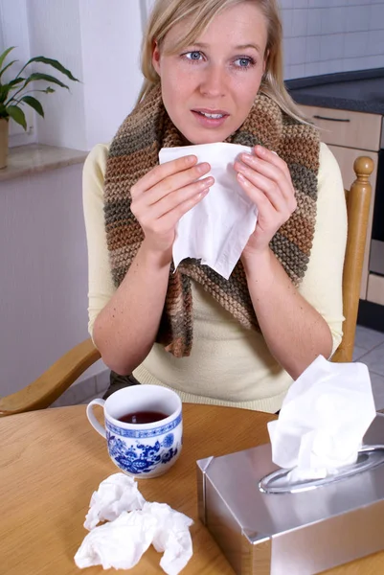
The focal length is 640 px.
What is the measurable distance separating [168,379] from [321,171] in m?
0.46

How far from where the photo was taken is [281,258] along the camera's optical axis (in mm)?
1017

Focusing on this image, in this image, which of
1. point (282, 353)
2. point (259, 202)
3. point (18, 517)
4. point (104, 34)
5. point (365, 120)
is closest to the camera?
point (18, 517)

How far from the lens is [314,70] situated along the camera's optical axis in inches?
109

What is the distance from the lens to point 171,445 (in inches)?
28.2

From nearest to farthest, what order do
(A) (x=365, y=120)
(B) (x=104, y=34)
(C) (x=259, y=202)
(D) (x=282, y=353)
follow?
(C) (x=259, y=202), (D) (x=282, y=353), (B) (x=104, y=34), (A) (x=365, y=120)

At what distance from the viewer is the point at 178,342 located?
3.53 ft

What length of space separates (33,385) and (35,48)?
1164 millimetres

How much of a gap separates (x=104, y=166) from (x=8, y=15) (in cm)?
89

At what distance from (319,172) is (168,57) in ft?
1.02

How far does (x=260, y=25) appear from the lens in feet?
3.13

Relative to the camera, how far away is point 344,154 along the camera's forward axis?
7.97 ft

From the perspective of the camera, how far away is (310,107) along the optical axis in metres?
2.47

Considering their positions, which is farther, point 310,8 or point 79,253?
point 310,8

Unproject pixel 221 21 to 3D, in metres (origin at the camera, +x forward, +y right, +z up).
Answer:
(0.91, 0.04, 0.38)

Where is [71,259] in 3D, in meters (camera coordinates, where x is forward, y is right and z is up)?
(1.90, -0.36, 0.08)

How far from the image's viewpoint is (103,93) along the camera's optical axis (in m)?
1.81

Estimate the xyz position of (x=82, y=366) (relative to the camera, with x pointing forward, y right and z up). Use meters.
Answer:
(1.10, -0.19, -0.14)

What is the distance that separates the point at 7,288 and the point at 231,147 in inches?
44.4

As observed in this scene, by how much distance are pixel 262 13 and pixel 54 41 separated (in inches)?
39.2

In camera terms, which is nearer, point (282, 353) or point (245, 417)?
point (245, 417)

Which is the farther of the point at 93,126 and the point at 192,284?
the point at 93,126

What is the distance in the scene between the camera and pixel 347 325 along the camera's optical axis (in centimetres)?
117
